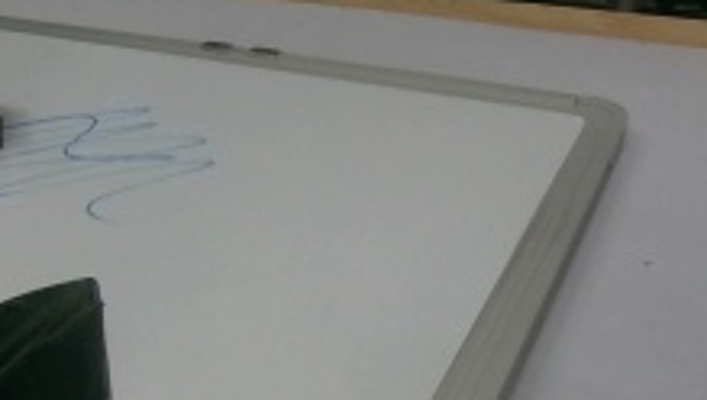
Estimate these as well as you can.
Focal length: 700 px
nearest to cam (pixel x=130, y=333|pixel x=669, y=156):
Pixel x=130, y=333
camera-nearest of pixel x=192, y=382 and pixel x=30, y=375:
Pixel x=30, y=375
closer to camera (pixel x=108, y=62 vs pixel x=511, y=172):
Pixel x=511, y=172
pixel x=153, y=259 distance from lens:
26.1 centimetres
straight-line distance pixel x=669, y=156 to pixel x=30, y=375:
28.4 centimetres
